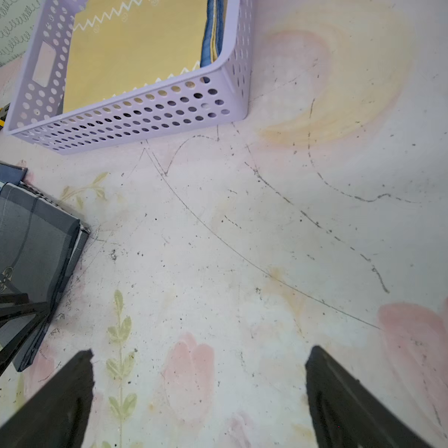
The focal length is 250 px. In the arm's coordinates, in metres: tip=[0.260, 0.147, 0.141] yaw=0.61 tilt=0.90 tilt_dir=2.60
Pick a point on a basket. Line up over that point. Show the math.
Basket: pixel (201, 98)
Spot straight below the gripper: (271, 337)
Gap right in the image ≈ -0.035 m
Gap up in the image ≈ 0.194 m
Image right, in the arm's axes = (cos(yaw), sin(yaw)) = (cos(0.61), sin(0.61)) = (0.820, 0.573)
Image up, in the arm's axes = (-sin(yaw), cos(yaw)) = (-0.573, 0.820)
Move = gap right · image right + gap up · image up = -0.035 · (0.820, 0.573) + 0.194 · (-0.573, 0.820) = (-0.140, 0.139) m
Target = tip + move = (0.260, 0.147) + (-0.140, 0.139) = (0.120, 0.286) m
Distance to move = √((-0.140)² + 0.139²) = 0.197 m
Lined up to begin with (within 0.02 m)? 0.197 ≥ 0.02, so no
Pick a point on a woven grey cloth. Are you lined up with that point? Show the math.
Woven grey cloth: pixel (27, 254)
Spot straight below the gripper: (271, 337)
Gap right in the image ≈ -0.362 m
Gap up in the image ≈ 0.095 m
Image right, in the arm's axes = (cos(yaw), sin(yaw)) = (cos(0.61), sin(0.61)) = (0.820, 0.573)
Image up, in the arm's axes = (-sin(yaw), cos(yaw)) = (-0.573, 0.820)
Move = gap right · image right + gap up · image up = -0.362 · (0.820, 0.573) + 0.095 · (-0.573, 0.820) = (-0.351, -0.130) m
Target = tip + move = (0.260, 0.147) + (-0.351, -0.130) = (-0.091, 0.017) m
Distance to move = √((-0.351)² + (-0.130)²) = 0.374 m
Lined up (within 0.02 m)? 0.374 ≥ 0.02, so no
